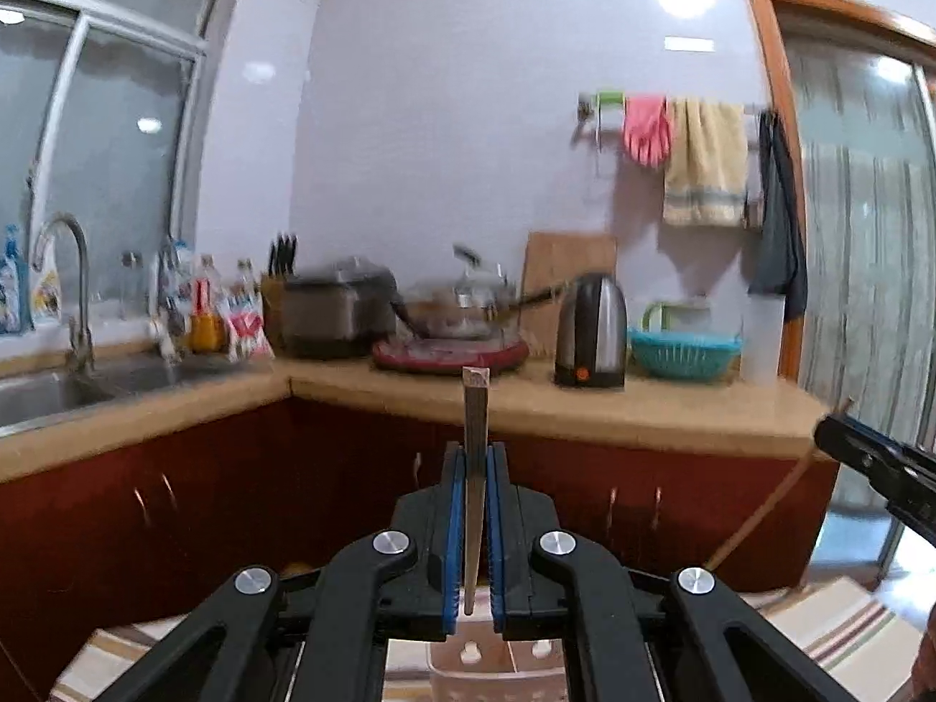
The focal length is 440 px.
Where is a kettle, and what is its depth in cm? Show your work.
Pixel: (592, 313)
Opposite edges: (590, 273), (590, 386)
Size in pixels = 386 - 273 = 113 px
Physical size ~ 21.6 cm
Distance from the camera = focal length * physical size / size in pixels = 440 * 21.6 / 113 = 84.1 cm
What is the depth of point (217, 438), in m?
0.717
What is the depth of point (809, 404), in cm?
72.5
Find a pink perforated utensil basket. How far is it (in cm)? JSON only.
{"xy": [497, 695], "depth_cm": 23.2}
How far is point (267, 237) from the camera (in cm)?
148.0
